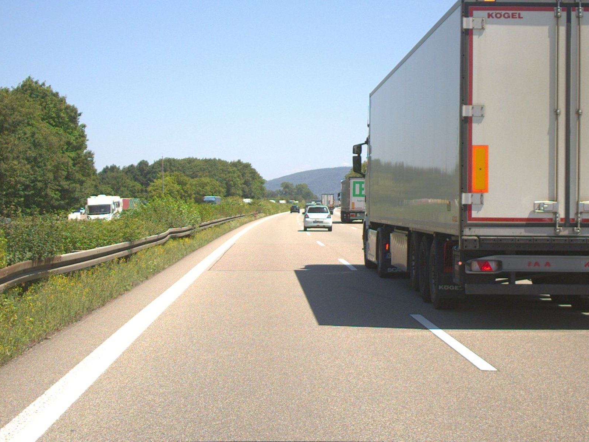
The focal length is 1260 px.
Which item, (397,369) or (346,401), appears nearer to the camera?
(346,401)

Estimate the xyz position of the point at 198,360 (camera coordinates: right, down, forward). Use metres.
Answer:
(-0.93, 1.35, 12.28)

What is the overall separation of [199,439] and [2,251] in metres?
6.61

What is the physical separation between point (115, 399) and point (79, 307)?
722cm

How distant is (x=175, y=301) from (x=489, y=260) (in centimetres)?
679

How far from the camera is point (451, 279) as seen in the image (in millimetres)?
17542

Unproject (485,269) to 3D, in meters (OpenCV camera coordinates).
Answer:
(2.15, 0.54, 14.25)

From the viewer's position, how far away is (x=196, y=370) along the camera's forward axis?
38.0ft

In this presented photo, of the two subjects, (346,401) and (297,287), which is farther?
(297,287)

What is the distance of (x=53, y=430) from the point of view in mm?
8852

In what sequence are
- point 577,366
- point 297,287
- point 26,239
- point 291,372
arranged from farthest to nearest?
point 297,287 > point 26,239 > point 577,366 > point 291,372

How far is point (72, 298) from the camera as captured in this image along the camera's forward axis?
55.7 feet

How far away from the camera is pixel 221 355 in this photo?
41.8 feet

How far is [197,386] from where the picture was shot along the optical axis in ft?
34.5

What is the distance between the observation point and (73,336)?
47.3 feet

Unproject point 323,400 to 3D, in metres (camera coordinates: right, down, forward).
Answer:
(0.23, 1.40, 9.91)

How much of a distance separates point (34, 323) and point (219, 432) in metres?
6.12

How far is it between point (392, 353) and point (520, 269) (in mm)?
1887

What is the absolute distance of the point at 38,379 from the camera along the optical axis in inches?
430

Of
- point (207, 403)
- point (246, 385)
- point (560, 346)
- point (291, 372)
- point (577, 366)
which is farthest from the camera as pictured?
point (560, 346)

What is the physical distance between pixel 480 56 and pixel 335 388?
18.0 ft

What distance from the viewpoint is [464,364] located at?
40.2 feet

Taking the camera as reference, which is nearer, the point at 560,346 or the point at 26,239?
the point at 560,346
